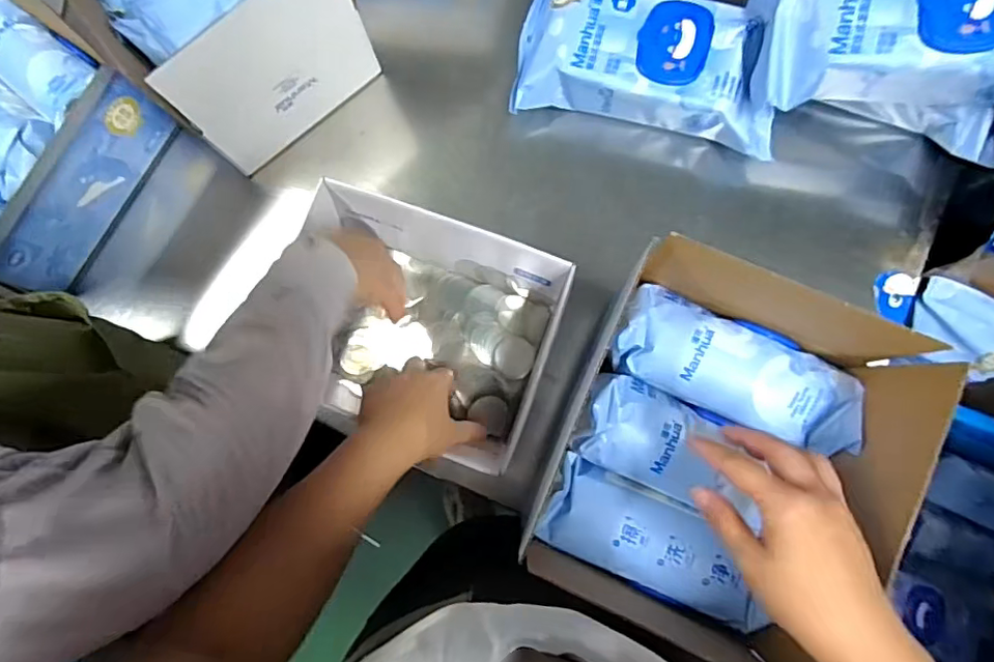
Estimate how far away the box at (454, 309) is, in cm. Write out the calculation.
Edges: (303, 227), (562, 315)
Physical size ~ 27.5 cm
Apparent size = sqrt((562 - 303)**2 + (315 - 227)**2) = 274 px
Focal length ~ 590 px
Depth = focal length * physical size / apparent size = 590 * 27.5 / 274 = 59.2 cm
